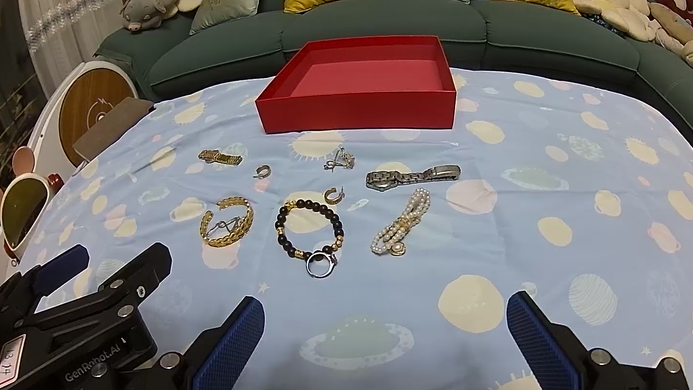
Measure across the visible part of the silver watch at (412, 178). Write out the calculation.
Real span ≈ 9.0 cm
Edge pixels: (366, 182), (460, 174)
Span in pixels = √((460 - 366)² + (182 - 174)²) = 94 px
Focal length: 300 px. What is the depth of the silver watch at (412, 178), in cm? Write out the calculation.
Depth = focal length × real span / span in pixels = 300 × 9.0 / 94 = 28.7 cm
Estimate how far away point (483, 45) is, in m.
0.840
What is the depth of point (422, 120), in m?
0.328
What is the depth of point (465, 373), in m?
0.161
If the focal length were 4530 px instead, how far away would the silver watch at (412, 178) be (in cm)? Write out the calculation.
Depth = focal length × real span / span in pixels = 4530 × 9.0 / 94 = 433.7 cm
